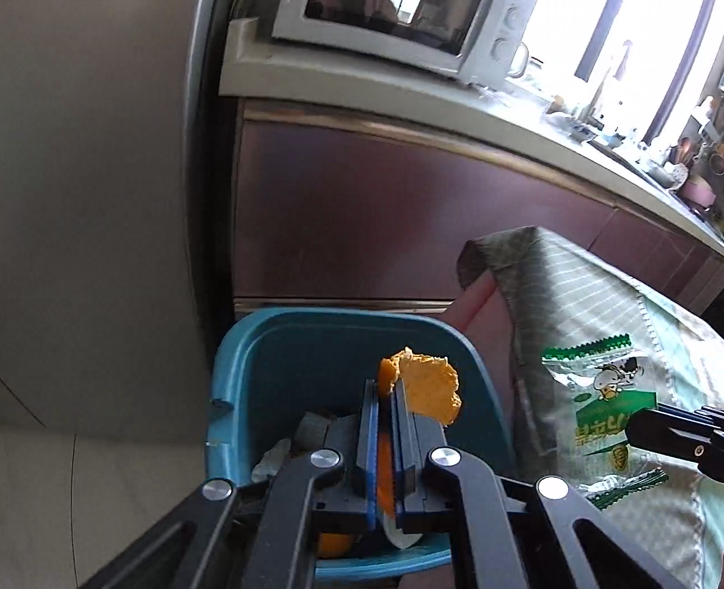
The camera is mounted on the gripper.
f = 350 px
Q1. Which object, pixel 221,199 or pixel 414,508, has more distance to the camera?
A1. Pixel 221,199

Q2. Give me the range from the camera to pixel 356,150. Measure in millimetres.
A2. 409 millimetres

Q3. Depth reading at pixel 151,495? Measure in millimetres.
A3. 609 millimetres

